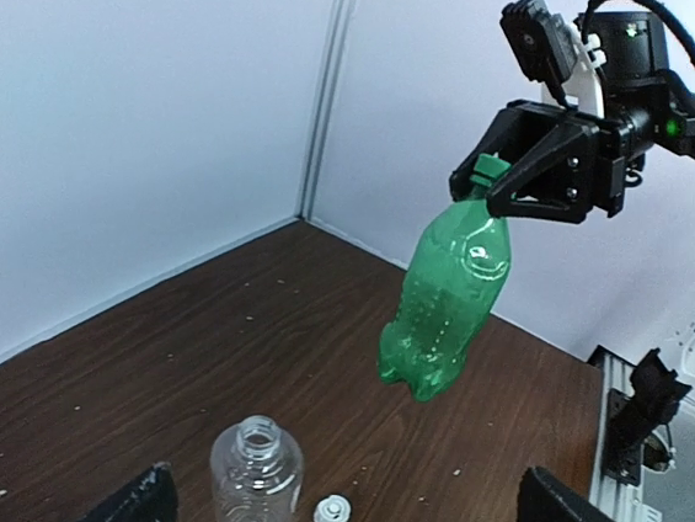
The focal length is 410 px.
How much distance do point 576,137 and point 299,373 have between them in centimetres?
43.0

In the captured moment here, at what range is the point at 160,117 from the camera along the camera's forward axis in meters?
0.531

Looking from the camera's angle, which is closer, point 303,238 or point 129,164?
point 129,164

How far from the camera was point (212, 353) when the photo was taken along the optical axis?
51.8cm

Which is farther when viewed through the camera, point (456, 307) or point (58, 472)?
point (58, 472)

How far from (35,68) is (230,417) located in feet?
1.528

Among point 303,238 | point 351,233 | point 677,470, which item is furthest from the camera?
point 351,233

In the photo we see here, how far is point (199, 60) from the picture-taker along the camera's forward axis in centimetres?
54.7

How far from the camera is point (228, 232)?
2.520 ft

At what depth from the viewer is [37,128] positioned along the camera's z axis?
1.231 ft

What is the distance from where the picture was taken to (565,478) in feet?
1.428

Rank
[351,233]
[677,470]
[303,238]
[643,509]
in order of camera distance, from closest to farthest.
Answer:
[643,509]
[677,470]
[303,238]
[351,233]

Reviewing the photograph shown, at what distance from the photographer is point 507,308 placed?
0.793 m

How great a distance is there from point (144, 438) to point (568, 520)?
438 mm

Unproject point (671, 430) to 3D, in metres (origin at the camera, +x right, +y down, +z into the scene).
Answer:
(0.569, 0.287, 0.529)

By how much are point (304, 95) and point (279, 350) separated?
520 millimetres

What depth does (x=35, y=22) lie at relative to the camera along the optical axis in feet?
1.033

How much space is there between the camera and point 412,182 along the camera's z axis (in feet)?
2.674

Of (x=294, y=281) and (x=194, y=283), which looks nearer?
(x=194, y=283)

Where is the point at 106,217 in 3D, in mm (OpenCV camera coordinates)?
(-340, -65, 515)

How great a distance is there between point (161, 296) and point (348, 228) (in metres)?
0.465

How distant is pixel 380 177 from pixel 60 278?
2.057 ft

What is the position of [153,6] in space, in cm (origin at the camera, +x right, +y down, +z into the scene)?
(-25.3, -33.8, 43.5)
